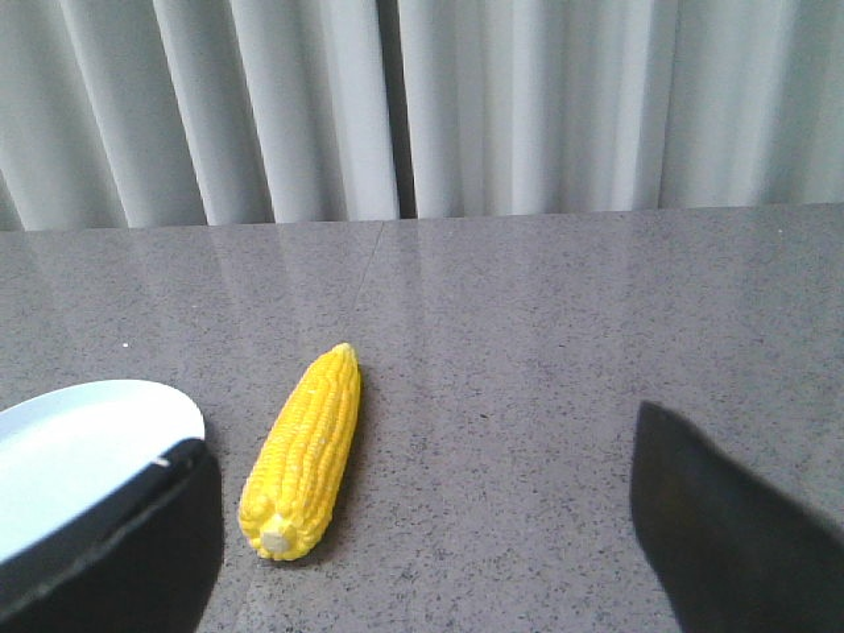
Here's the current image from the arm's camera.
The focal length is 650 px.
How far ahead of the fingertips is the corn located at (x=306, y=450), measured along the gripper's pointing direction?
(a) 10.5 cm
(b) 21.7 cm
=> b
The corn located at (x=306, y=450) left of the gripper?
(a) No
(b) Yes
=> b
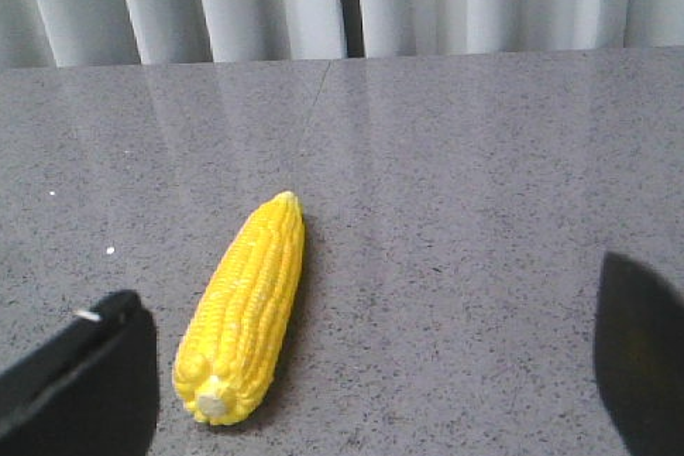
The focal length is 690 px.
How far ahead of the fingertips is the corn located at (x=247, y=307), measured along the gripper's pointing direction?
(a) 21.4 cm
(b) 12.7 cm
(c) 35.8 cm
=> a
The corn located at (x=247, y=307) left of the gripper?
(a) No
(b) Yes
=> b
